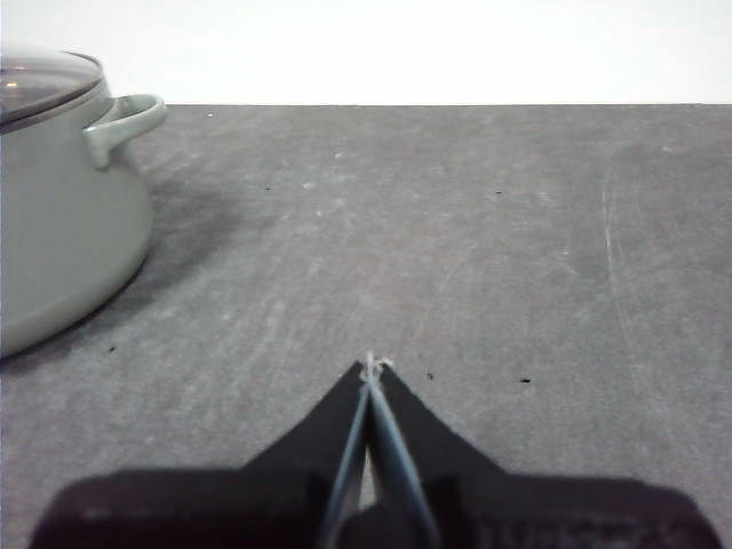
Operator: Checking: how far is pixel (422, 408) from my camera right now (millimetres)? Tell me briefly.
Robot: Relative to the camera, pixel (422, 408) sits at a depth of 102 millimetres.
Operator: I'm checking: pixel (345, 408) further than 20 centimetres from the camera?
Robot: nope
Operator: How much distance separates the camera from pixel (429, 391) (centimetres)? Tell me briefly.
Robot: Pixel (429, 391) sits 28.1 centimetres from the camera.
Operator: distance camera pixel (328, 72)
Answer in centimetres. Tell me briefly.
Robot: Along the camera's viewing axis, pixel (328, 72) is 72.1 centimetres out.
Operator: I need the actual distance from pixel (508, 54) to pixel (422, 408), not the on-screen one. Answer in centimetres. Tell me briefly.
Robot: Pixel (508, 54) and pixel (422, 408) sit about 67.8 centimetres from each other.
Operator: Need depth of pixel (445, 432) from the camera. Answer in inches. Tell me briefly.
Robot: The distance between the lens and pixel (445, 432) is 3.6 inches.
